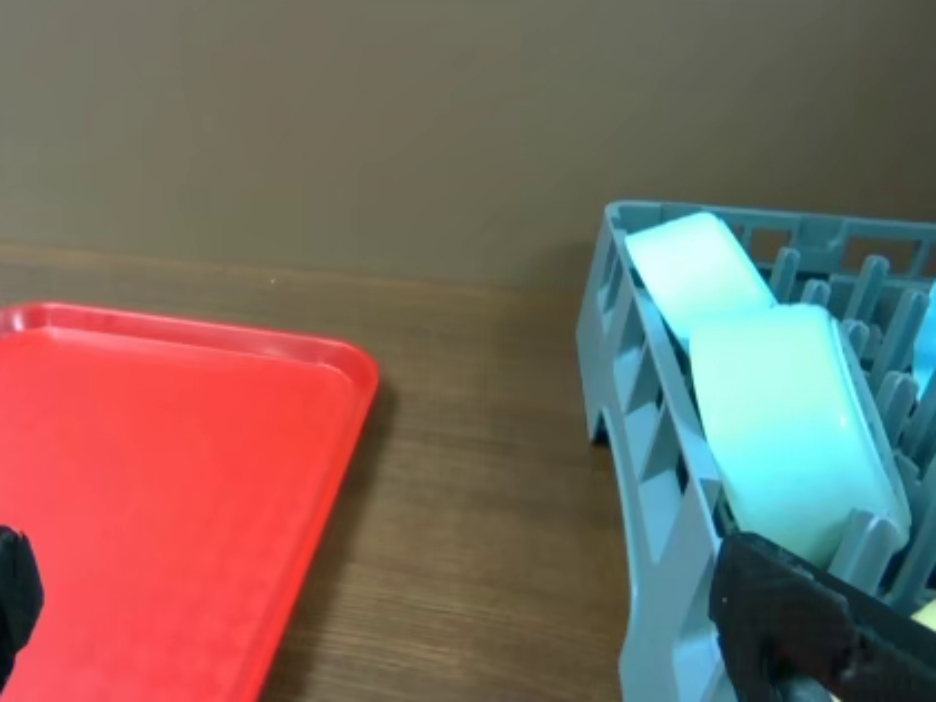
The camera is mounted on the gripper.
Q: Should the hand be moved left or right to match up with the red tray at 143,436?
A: left
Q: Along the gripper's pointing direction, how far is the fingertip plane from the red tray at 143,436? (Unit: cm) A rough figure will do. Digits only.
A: 28
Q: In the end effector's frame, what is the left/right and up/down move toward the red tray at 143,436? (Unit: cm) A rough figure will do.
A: 13 left / 18 down
